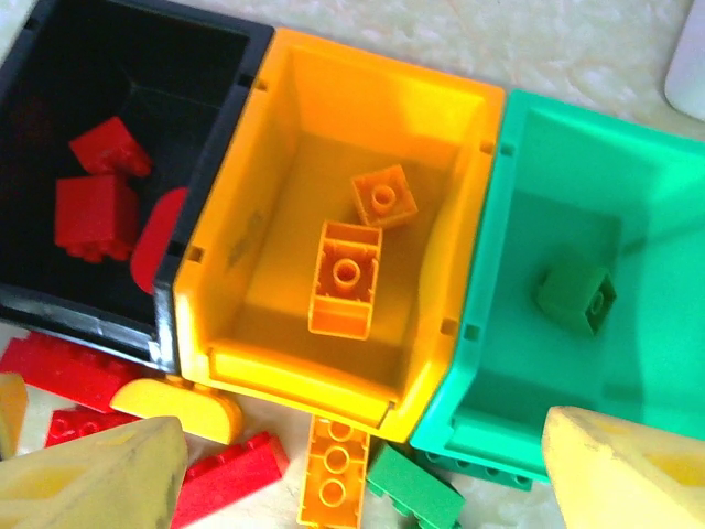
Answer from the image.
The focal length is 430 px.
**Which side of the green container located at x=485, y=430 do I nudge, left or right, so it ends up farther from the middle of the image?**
left

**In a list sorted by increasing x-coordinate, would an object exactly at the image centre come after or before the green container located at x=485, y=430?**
before

